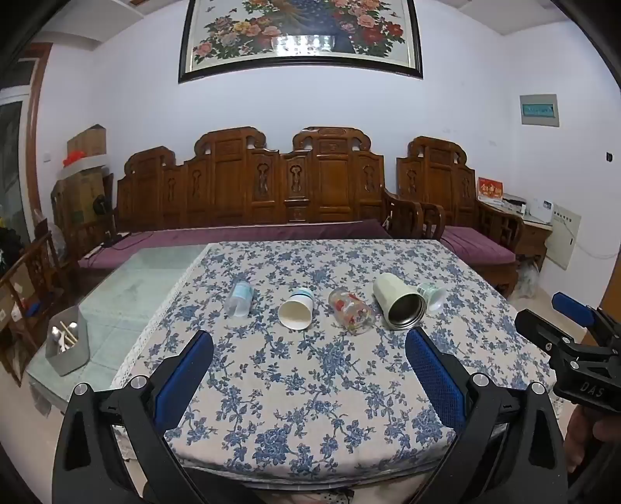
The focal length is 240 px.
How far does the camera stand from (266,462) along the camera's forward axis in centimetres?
23.2

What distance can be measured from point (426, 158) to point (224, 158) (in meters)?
1.432

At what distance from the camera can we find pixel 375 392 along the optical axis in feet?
1.121

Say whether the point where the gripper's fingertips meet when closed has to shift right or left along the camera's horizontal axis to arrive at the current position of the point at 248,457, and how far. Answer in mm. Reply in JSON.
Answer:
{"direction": "left", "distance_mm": 84}

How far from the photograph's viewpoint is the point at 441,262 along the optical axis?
0.769m

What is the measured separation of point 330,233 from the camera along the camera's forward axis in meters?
1.328

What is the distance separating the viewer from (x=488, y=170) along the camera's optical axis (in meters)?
1.464

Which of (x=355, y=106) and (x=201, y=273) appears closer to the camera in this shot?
(x=201, y=273)

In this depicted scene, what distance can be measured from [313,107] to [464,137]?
3.949ft

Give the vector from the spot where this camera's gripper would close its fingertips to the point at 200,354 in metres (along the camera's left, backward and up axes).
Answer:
(0.049, 0.036, -0.007)

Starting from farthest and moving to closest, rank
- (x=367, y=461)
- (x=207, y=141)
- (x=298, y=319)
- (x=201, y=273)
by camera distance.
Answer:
(x=207, y=141) > (x=201, y=273) > (x=298, y=319) > (x=367, y=461)

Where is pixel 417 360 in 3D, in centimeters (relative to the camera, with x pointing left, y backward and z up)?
(-5.1, -9.8, -4.6)

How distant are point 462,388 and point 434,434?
0.313 meters

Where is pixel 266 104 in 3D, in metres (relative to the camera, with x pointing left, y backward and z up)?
(0.294, -1.346, 1.082)

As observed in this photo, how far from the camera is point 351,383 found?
363mm

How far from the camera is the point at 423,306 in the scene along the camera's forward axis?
0.462m

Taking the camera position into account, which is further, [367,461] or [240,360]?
[240,360]

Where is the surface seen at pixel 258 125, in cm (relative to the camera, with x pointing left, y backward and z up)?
(35.2, -140.6, 94.0)

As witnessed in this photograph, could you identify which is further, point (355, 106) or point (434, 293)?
point (355, 106)

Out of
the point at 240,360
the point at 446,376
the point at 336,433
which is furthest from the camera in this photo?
the point at 240,360

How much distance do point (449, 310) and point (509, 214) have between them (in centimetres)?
123.4

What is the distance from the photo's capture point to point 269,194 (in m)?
1.524

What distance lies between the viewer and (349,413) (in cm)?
30.8

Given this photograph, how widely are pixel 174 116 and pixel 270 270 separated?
1560 mm

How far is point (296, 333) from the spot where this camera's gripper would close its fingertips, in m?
0.366

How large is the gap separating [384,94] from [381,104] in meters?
0.097

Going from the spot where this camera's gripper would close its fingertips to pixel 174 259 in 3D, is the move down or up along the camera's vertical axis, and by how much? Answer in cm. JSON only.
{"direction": "up", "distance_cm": 5.0}
